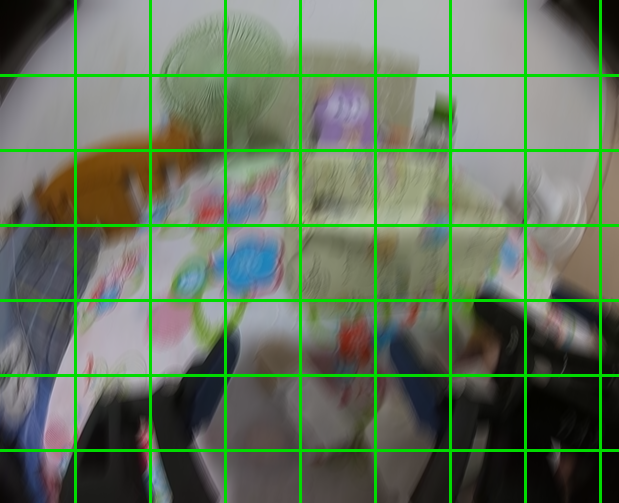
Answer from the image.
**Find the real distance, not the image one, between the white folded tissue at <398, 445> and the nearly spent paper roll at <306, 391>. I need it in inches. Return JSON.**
{"value_in": 2.8}

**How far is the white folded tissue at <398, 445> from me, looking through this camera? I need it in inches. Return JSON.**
{"value_in": 4.0}

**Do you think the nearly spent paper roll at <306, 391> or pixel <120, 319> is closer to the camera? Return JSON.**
{"value": "nearly spent paper roll at <306, 391>"}

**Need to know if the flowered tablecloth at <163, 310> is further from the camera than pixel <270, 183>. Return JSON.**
{"value": false}

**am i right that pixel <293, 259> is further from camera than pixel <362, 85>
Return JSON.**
{"value": false}

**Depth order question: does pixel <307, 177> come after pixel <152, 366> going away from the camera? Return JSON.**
{"value": true}

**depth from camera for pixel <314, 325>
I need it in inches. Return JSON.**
{"value_in": 7.9}

